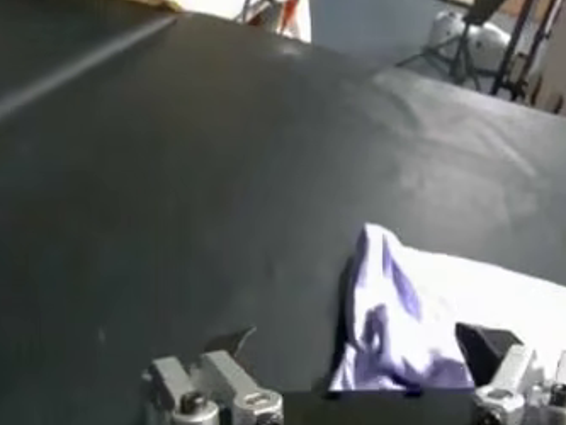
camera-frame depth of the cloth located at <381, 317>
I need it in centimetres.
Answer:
26.3 cm
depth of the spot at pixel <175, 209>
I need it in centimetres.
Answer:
30.8 cm
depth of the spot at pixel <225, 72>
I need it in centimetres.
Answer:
48.5 cm
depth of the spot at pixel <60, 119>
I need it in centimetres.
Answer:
36.6 cm
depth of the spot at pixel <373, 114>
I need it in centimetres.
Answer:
47.1 cm
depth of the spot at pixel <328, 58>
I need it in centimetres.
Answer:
57.1 cm
